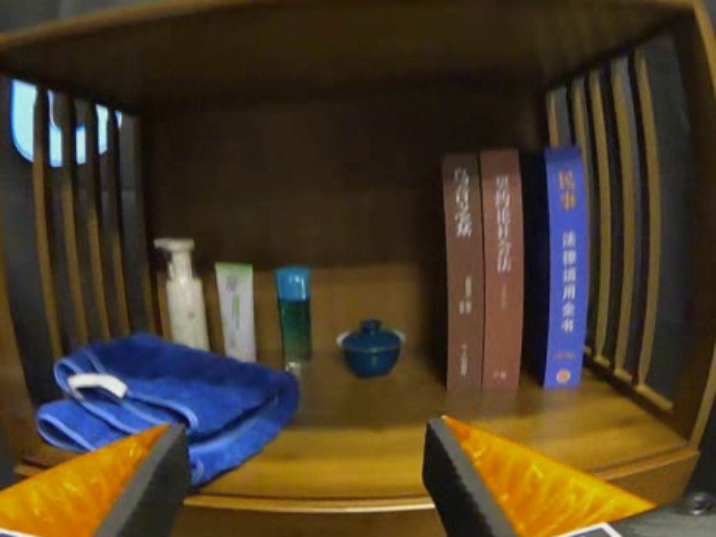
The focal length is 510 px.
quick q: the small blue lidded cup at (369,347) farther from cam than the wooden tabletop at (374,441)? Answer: Yes.
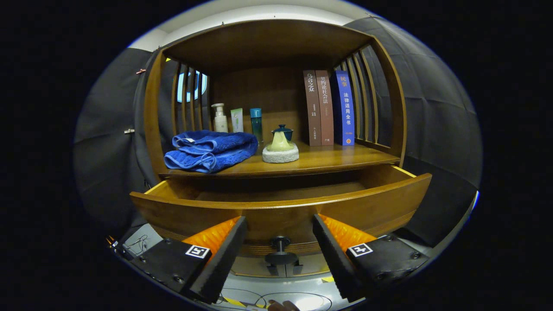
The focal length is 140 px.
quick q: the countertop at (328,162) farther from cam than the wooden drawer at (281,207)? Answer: Yes.
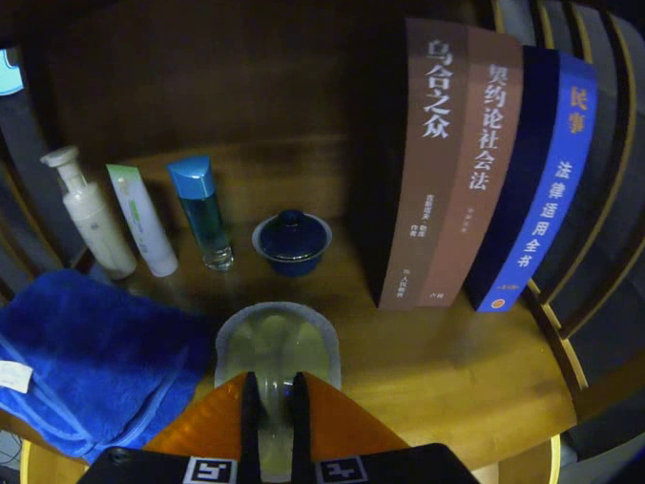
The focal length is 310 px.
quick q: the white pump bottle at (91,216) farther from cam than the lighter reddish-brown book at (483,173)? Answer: Yes.
